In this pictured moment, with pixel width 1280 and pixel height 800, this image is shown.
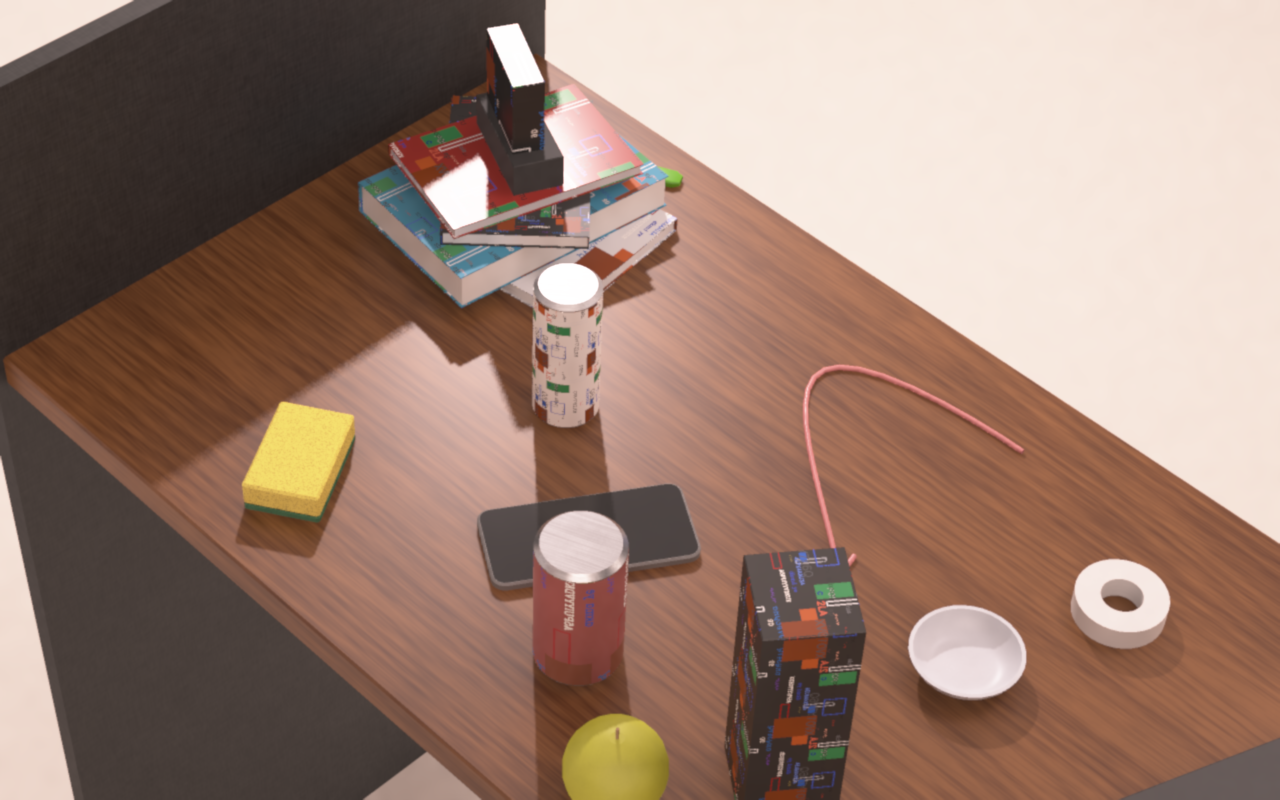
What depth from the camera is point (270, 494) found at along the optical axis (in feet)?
6.139

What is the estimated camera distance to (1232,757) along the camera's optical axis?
174.5cm

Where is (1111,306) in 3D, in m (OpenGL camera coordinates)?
(0.653, 0.130, -3.443)

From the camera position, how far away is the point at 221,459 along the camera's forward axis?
192.6 centimetres

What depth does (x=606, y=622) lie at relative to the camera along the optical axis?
1737 millimetres

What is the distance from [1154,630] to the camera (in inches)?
71.72

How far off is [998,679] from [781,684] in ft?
0.877

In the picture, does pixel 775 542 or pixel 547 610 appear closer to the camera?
pixel 547 610

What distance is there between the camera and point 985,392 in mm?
2008

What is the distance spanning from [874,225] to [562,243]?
1.562m

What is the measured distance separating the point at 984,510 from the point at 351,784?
1.101 m

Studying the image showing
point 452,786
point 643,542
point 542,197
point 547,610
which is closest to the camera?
point 547,610

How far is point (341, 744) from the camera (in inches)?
106.99

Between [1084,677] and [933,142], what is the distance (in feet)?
6.452

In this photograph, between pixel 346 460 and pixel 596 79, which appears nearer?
pixel 346 460

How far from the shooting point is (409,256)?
2.075m

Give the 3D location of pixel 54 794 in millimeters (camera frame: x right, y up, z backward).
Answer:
(-662, -446, -2809)

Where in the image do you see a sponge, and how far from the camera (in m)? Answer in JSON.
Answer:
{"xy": [299, 462], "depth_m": 1.889}
